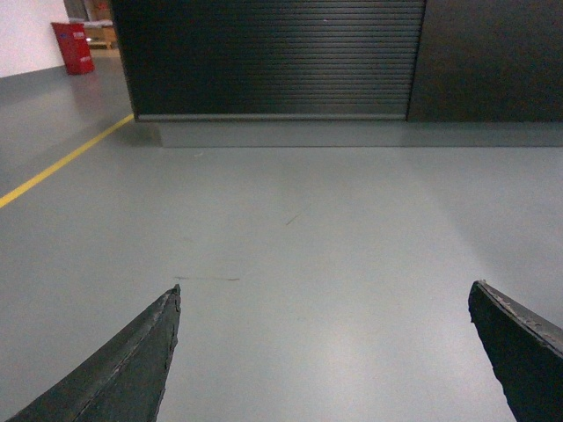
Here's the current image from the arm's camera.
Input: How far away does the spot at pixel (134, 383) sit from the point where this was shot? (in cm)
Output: Its depth is about 7.6 cm.
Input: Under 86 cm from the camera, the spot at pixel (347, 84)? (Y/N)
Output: N
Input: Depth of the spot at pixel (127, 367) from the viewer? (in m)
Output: The spot at pixel (127, 367) sits about 0.073 m away.
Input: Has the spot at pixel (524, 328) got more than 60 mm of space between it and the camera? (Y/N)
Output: Y
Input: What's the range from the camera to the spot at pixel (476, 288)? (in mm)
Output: 96 mm from the camera.
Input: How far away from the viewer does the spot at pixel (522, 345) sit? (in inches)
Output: I'd say 3.0 in.
